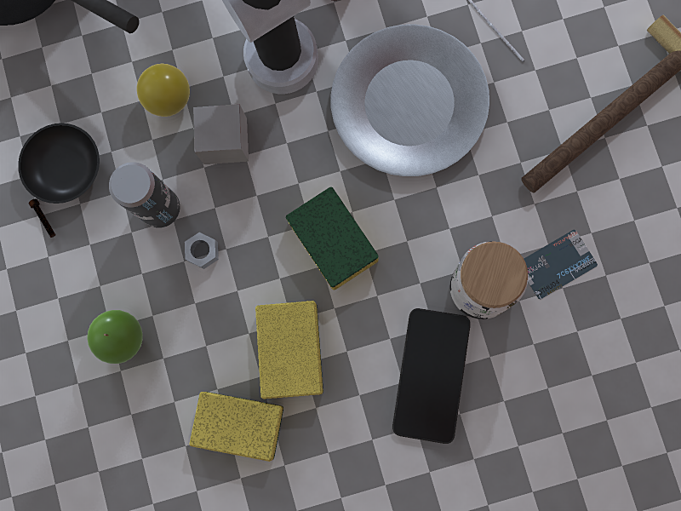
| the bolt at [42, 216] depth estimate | 1.11 meters |
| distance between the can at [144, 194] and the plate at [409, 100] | 0.37 meters |
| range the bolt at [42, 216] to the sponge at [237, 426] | 0.37 meters |
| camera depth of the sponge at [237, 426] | 1.04 meters |
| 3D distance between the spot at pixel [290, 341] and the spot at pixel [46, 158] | 0.41 meters |
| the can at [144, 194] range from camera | 0.98 meters |
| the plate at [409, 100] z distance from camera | 1.12 meters |
